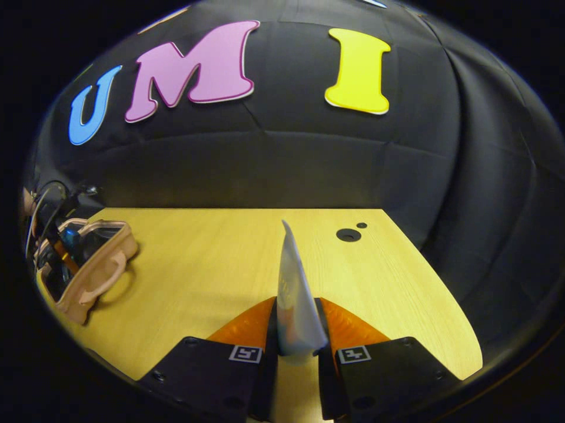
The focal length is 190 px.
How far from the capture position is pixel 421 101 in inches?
12.16

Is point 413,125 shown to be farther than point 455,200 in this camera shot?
No

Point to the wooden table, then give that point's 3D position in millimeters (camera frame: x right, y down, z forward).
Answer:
(201, 264), at (-155, 111, 321)

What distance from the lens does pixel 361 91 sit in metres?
0.318

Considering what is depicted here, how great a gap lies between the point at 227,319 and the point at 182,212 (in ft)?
1.405

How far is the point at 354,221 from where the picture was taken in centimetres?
44.6

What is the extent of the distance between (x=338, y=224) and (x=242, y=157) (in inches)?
11.50

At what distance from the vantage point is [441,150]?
0.376 m

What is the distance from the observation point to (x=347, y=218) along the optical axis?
46.4cm

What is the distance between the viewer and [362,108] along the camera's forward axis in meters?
0.343

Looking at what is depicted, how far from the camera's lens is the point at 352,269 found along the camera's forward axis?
291 millimetres

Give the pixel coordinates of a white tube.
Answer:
[296,299]

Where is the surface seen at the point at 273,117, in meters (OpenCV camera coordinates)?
(-0.024, -0.235, 0.365)

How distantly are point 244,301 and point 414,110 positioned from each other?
23.72 inches

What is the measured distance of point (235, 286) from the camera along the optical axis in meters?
0.271

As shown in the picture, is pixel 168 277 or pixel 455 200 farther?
pixel 455 200

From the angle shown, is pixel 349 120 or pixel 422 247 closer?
pixel 349 120

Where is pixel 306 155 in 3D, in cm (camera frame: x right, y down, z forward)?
(5.4, -14.9, 42.3)

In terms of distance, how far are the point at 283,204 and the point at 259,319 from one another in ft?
1.392
